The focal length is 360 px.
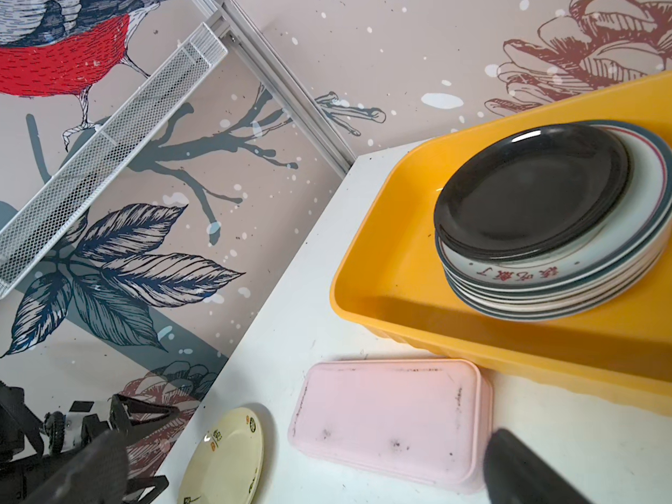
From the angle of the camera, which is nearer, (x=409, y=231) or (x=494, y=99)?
(x=409, y=231)

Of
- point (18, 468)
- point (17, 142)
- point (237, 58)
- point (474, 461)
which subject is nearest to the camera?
point (474, 461)

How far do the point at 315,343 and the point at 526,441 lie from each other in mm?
271

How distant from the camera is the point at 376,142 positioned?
28.56 inches

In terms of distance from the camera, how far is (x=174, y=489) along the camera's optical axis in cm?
50.3

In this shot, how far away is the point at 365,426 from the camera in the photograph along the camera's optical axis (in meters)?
0.334

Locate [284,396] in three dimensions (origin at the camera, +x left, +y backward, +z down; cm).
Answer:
(6.9, -47.0, 17.5)

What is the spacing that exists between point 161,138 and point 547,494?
2.183 feet

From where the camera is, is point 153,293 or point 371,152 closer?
point 153,293

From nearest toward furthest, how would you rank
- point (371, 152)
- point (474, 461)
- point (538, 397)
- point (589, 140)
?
point (474, 461) < point (538, 397) < point (589, 140) < point (371, 152)

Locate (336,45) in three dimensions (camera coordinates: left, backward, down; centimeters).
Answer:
(0.1, -58.9, -32.0)

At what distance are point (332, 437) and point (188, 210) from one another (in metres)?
0.452

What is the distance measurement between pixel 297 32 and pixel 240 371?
0.540 m

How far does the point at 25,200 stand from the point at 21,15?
250 millimetres

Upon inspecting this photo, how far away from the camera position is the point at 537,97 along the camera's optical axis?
0.487m

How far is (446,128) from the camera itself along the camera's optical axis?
605 mm

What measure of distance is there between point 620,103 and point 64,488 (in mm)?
424

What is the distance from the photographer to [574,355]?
0.290 meters

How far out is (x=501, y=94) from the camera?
0.510 metres

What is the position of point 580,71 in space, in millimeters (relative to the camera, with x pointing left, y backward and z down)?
(-281, -437, -196)

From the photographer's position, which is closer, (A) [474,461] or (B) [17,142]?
(A) [474,461]

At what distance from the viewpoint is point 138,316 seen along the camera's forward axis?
59.3 cm

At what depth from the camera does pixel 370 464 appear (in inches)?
12.34
